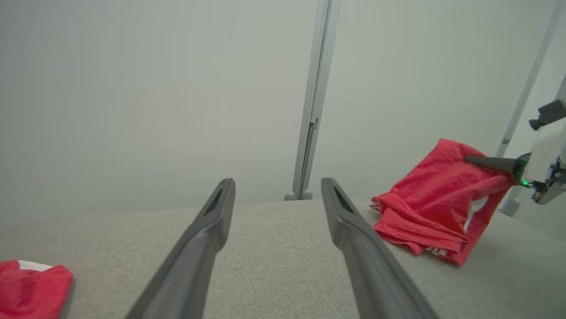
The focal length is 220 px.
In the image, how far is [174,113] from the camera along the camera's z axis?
57.5 centimetres

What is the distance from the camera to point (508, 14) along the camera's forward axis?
2.509ft

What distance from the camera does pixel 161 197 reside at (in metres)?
0.639

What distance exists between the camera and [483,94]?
866 millimetres

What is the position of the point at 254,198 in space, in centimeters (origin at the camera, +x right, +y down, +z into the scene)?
(-9.4, 14.2, 73.6)

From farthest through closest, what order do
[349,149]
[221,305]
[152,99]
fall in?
[349,149]
[152,99]
[221,305]

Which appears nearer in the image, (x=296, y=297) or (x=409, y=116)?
(x=296, y=297)

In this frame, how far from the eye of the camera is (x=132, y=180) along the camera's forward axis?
59.9 centimetres

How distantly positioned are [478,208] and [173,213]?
1.615 feet

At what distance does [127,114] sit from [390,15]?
2.665 ft

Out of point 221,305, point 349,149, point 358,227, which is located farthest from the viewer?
point 349,149

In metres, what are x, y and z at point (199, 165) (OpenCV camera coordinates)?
(-0.244, 0.028, 0.644)

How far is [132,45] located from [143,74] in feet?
0.216

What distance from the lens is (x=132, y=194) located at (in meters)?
0.611

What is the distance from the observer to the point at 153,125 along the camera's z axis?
57.0cm

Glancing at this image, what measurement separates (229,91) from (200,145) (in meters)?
0.174

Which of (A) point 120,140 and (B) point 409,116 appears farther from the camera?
(B) point 409,116

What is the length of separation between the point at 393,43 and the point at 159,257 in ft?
2.738

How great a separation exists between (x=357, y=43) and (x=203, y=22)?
1.476ft

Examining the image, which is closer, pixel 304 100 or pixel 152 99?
pixel 152 99

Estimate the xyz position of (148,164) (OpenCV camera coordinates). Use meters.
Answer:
(-0.370, 0.022, 0.598)

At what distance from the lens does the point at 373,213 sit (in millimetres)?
433

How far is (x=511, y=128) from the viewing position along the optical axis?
944 mm
